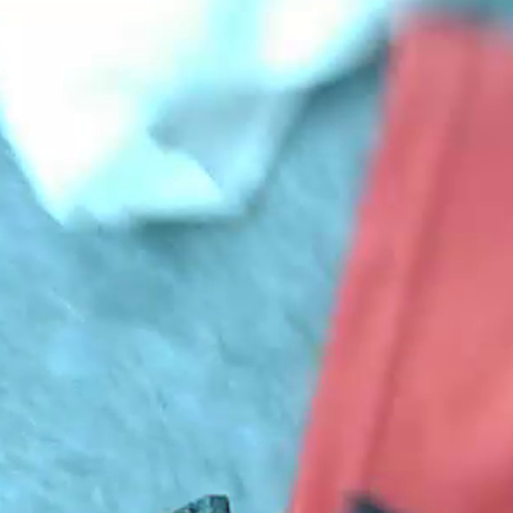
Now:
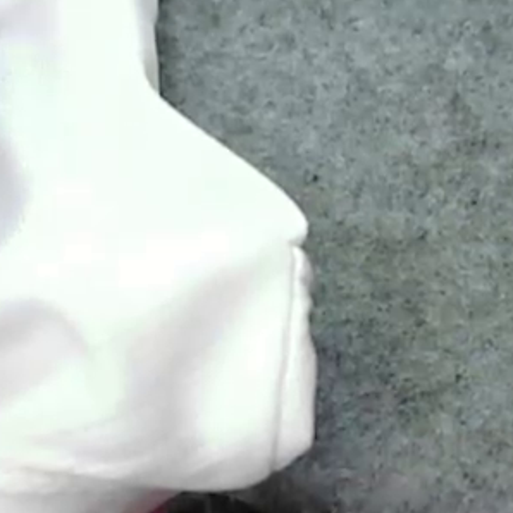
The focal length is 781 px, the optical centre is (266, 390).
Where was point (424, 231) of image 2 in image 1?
out of view
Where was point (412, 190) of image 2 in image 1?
out of view
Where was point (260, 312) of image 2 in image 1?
out of view
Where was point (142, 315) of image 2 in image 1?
out of view
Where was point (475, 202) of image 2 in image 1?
out of view
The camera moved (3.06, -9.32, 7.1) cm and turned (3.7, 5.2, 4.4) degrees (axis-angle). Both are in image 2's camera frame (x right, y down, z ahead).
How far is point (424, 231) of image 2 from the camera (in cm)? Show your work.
In image 1: out of view, so can't triangulate
Depth by eye ≈ 14.4 cm
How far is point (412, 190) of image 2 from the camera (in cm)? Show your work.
In image 1: out of view, so can't triangulate
Depth by eye ≈ 14.6 cm
